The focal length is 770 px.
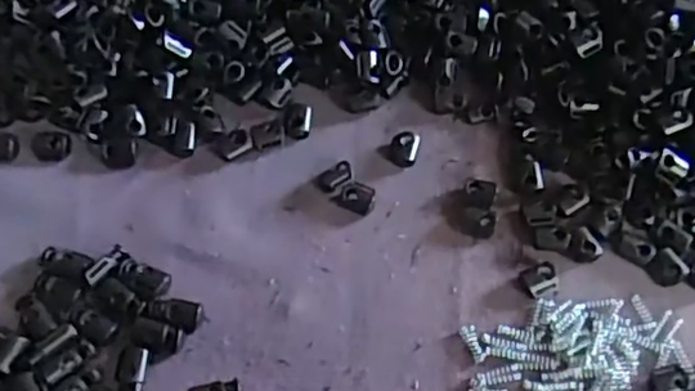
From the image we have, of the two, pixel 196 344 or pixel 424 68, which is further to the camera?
pixel 424 68

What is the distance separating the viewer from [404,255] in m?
0.33

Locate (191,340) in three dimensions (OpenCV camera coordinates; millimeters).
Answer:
(-62, 58, 310)

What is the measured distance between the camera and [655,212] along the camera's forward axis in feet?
1.06

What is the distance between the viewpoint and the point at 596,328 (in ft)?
0.99

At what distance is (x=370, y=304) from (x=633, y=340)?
10.6 centimetres

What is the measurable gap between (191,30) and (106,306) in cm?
13.0

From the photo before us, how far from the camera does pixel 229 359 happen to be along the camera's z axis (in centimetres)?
30.7

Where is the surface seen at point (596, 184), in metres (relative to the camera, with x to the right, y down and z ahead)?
(0.108, -0.005, 0.330)

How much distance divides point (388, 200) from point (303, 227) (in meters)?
0.04

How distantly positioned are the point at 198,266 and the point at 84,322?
0.161 ft

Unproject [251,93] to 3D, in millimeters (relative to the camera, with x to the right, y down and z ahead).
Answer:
(-44, -47, 360)

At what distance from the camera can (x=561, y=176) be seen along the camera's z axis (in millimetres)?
335

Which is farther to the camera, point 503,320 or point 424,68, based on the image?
point 424,68

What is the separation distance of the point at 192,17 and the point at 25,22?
0.08m

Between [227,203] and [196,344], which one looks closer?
[196,344]

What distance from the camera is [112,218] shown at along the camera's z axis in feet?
1.12

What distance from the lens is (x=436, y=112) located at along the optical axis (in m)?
0.36

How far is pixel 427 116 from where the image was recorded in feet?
1.17

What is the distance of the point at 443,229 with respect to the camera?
0.33 metres

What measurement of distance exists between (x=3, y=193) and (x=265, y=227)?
0.385ft
